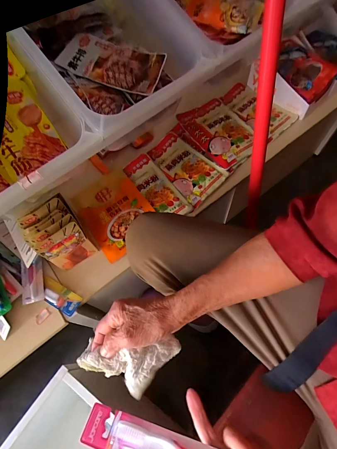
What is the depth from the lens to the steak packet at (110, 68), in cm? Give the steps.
Opposite edges: (62, 51), (160, 77)
Real size parallel to the image plane ≈ 15.6 cm
Size in pixels = sqrt((160 - 62)^2 + (77 - 51)^2) = 101 px
Focal length ≈ 260 px
Depth = focal length * real size / size in pixels = 260 * 15.6 / 101 = 40.2 cm
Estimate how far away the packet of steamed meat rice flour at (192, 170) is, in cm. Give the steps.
Opposite edges: (162, 139), (212, 192)
Real size parallel to the image plane ≈ 18.3 cm
Size in pixels = sqrt((212 - 162)^2 + (192 - 139)^2) = 73 px
Depth = focal length * real size / size in pixels = 260 * 18.3 / 73 = 65.2 cm
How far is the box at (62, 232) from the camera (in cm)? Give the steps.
Opposite edges: (37, 208), (75, 266)
Real size parallel to the image plane ≈ 13.3 cm
Size in pixels = sqrt((75 - 37)^2 + (266 - 208)^2) = 69 px
Depth = focal length * real size / size in pixels = 260 * 13.3 / 69 = 50.1 cm
